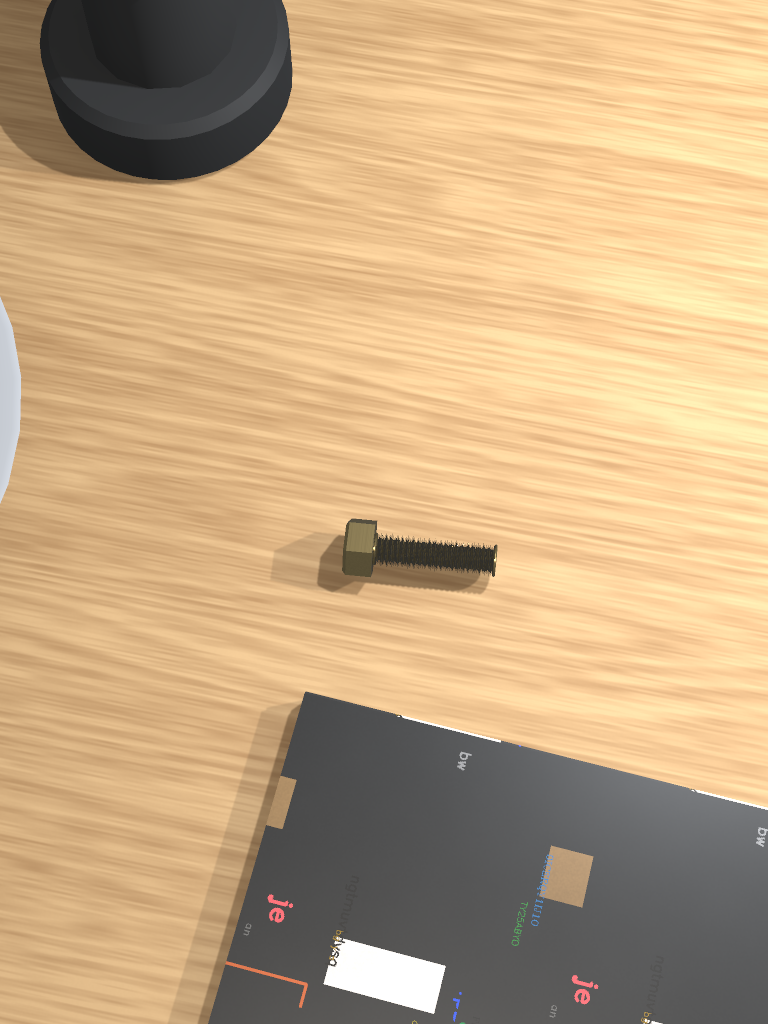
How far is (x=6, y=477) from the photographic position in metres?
0.631

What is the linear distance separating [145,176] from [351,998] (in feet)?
1.061

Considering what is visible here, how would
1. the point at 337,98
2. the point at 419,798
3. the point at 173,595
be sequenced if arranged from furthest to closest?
the point at 337,98, the point at 173,595, the point at 419,798

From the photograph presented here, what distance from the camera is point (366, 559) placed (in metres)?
0.621

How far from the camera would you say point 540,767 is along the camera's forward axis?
1.962 feet

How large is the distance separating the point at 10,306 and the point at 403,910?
0.900 ft

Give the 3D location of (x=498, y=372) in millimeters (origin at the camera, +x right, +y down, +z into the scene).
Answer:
(43, -52, 668)

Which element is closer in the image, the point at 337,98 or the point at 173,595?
the point at 173,595

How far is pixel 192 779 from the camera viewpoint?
0.608 metres

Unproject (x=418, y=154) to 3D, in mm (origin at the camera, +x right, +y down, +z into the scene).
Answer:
(14, -141, 706)

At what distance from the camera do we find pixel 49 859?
59.8cm

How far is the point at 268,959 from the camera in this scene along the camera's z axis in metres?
0.574

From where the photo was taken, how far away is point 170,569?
0.638m

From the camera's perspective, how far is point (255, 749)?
612mm

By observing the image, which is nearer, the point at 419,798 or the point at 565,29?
the point at 419,798

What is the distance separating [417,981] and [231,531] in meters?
0.173

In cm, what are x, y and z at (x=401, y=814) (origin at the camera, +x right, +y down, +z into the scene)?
(0.6, 10.0, 59.2)

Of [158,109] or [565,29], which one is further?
[565,29]

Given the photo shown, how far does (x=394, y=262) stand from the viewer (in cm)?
68.6

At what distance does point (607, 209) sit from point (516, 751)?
0.734 feet

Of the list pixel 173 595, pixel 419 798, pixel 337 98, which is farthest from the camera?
pixel 337 98

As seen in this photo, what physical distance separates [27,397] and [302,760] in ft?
0.580

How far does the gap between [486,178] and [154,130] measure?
13.1 centimetres
